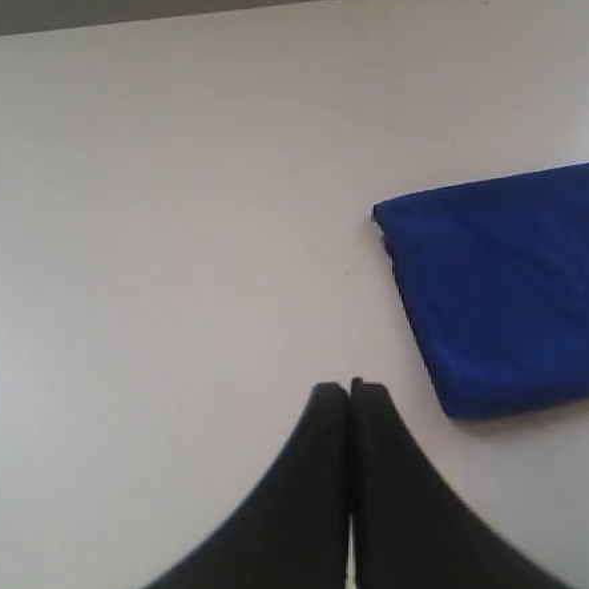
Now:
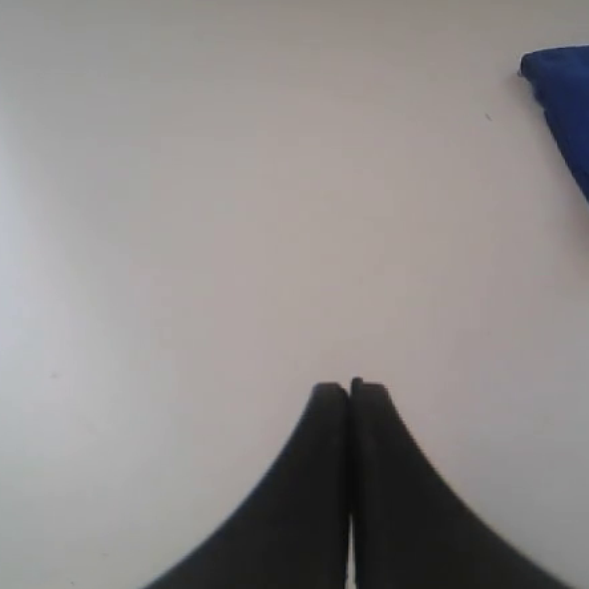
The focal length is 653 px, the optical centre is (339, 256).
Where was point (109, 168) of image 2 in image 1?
[13, 371]
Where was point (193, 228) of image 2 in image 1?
[101, 437]
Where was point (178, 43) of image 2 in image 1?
[56, 194]
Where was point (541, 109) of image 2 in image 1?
[390, 263]
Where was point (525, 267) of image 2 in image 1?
hidden
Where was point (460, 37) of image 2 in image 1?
[320, 171]
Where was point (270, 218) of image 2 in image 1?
[168, 417]
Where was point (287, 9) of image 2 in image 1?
[158, 138]
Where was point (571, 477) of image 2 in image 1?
out of view
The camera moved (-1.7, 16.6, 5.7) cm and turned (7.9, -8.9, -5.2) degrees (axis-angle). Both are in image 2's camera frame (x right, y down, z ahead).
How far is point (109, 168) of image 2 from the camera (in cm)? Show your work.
In image 1: (13, 371)
Lens distortion: small
Corrected for the turn = (13, 371) rotated by (-7.9, 8.9, 5.2) degrees = (111, 431)
Disparity in y = 431 - 168 = 263 px
Pixels from centre = 431 - 256 = 175 px
Depth = (focal length * move down - pixels from centre * move ahead) / disparity = (653 * 16.6 - 175 * 5.7) / 263 = (10839.8 - 997.5) / 263 = 9842.3 / 263 = 37.4 cm
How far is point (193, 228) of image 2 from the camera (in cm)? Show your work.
In image 1: (101, 437)
Lens distortion: small
Corrected for the turn = (101, 437) rotated by (-7.9, 8.9, 5.2) degrees = (183, 509)
Disparity in y = 509 - 228 = 281 px
Pixels from centre = 509 - 256 = 253 px
Depth = (focal length * move down - pixels from centre * move ahead) / disparity = (653 * 16.6 - 253 * 5.7) / 281 = (10839.8 - 1442.1) / 281 = 9397.7 / 281 = 33.4 cm
